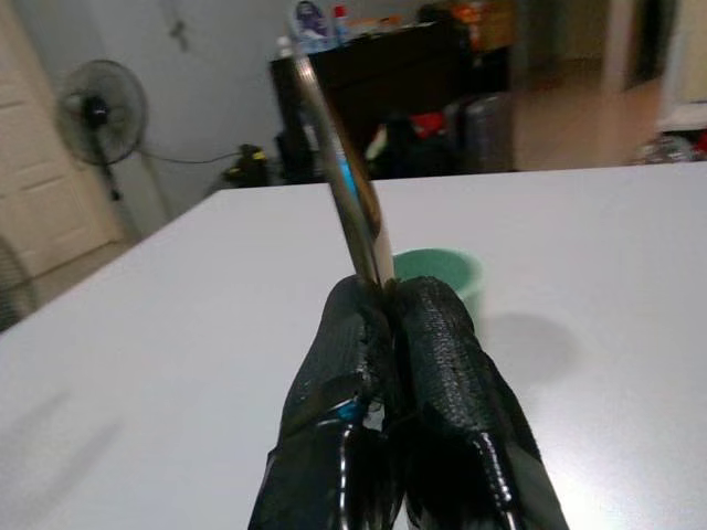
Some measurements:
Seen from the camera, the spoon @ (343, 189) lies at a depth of 7.4 centimeters.
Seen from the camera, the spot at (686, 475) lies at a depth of 22.5 centimeters.
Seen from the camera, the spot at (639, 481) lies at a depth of 22.6 centimeters.
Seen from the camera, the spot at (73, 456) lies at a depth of 33.2 centimeters.
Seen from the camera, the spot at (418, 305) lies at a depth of 7.9 centimeters.
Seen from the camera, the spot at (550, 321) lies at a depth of 34.6 centimeters.
